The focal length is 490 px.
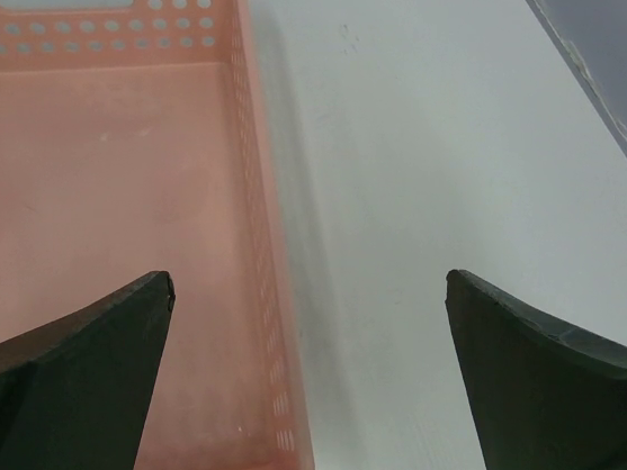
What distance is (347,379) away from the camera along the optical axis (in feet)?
0.897

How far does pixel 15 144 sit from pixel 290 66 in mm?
191

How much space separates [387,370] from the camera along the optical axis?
27.8 cm

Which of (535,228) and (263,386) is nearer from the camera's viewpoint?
(263,386)

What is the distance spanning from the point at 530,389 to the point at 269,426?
190mm

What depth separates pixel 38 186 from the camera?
294mm

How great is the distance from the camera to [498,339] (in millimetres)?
109

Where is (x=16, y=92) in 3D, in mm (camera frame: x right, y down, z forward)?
(-197, -94, 317)

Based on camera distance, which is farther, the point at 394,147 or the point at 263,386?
the point at 394,147

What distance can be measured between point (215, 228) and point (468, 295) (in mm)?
197

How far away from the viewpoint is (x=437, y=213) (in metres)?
0.322

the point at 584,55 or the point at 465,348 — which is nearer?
the point at 465,348

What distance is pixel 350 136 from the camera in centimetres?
33.7

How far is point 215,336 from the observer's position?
0.895 feet

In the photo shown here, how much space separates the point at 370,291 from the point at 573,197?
16.6 cm

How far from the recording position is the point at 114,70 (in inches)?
13.09

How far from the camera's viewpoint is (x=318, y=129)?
0.336 metres

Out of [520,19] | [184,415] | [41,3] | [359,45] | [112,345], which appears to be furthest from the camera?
[520,19]

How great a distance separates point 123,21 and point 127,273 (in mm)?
159

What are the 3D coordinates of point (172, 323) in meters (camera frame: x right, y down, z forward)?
(-0.079, 0.049, 0.273)

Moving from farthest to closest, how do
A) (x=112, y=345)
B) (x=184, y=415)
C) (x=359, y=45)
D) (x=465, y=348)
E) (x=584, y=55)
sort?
(x=584, y=55) > (x=359, y=45) > (x=184, y=415) > (x=465, y=348) > (x=112, y=345)

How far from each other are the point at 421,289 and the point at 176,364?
0.491 feet

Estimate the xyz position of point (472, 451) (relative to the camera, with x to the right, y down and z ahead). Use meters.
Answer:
(0.087, 0.118, 0.267)
